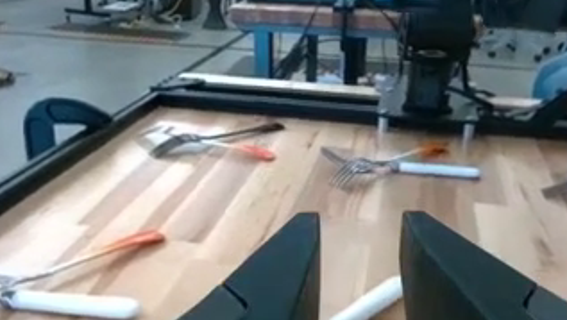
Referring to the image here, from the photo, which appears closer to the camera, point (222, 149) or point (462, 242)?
point (462, 242)

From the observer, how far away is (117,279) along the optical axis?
1.417 feet

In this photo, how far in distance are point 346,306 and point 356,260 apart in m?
0.059

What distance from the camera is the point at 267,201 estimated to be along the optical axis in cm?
55.2

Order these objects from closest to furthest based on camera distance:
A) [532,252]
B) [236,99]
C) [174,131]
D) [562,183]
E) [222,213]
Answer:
[532,252], [222,213], [562,183], [174,131], [236,99]

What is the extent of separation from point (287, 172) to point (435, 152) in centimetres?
18.3

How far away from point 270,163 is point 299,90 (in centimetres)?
24.2

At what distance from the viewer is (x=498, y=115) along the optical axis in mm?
720

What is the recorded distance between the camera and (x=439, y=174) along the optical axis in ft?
1.991

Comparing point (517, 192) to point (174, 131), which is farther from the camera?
point (174, 131)

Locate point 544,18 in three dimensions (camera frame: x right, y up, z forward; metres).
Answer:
(0.136, 0.074, 0.291)

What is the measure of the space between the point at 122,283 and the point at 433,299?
37.7 cm

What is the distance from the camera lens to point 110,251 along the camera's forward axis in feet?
1.519

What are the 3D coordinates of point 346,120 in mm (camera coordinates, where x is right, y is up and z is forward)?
(84, 52, 765)

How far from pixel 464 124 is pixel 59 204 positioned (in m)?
0.474

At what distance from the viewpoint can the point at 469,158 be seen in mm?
649

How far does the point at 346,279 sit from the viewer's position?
1.417 ft

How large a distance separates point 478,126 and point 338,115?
180 millimetres

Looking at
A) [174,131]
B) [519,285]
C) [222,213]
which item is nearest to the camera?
[519,285]

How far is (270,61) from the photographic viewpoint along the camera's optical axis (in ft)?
6.159

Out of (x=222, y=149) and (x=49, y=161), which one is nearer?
(x=49, y=161)

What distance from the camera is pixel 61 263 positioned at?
44.9 centimetres

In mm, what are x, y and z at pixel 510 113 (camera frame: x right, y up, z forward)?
(290, 59, 722)
